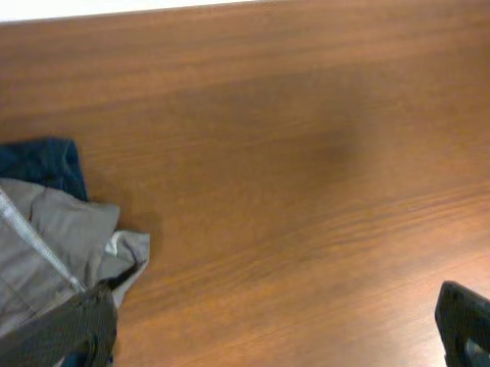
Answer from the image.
What's the z-distance of the dark blue garment near (38, 161) from the camera?
375 mm
